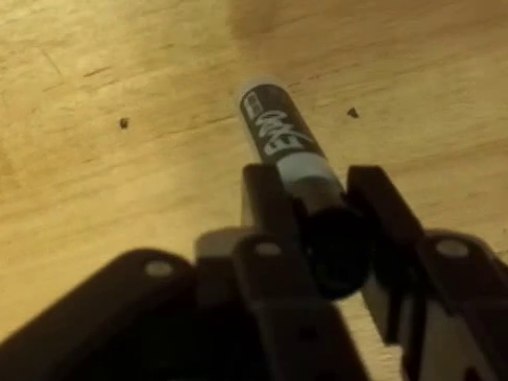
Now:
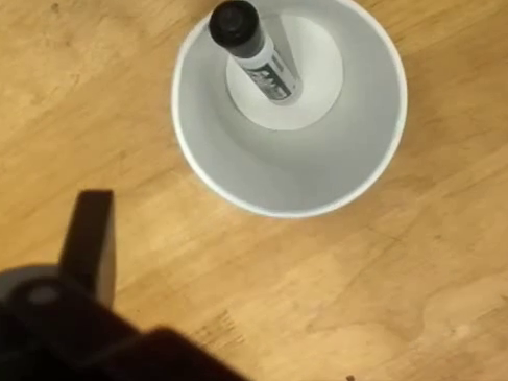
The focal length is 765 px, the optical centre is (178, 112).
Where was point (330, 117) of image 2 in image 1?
out of view
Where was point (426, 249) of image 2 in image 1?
out of view
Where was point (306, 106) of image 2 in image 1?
out of view
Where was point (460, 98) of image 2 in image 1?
out of view
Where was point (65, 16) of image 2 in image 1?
out of view
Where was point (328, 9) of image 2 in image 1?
out of view
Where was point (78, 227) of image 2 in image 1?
on the gripper
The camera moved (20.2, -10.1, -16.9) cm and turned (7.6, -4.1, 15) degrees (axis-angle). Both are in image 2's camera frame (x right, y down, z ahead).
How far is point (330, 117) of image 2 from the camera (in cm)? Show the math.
Match in image 1: out of view, so can't triangulate
Depth ≈ 39.8 cm
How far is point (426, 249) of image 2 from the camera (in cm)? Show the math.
Match in image 1: out of view, so can't triangulate
Depth ≈ 42.4 cm
